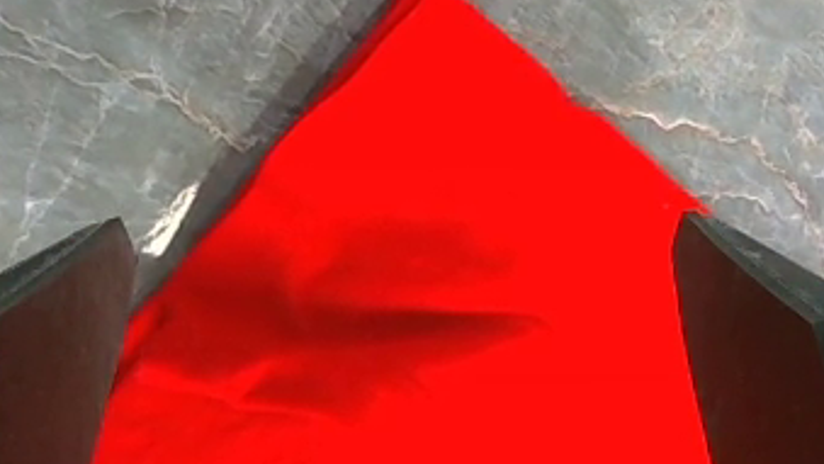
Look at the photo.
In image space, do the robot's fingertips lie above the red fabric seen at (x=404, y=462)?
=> yes
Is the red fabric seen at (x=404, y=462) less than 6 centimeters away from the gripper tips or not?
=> no
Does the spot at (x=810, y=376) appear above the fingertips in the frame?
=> no
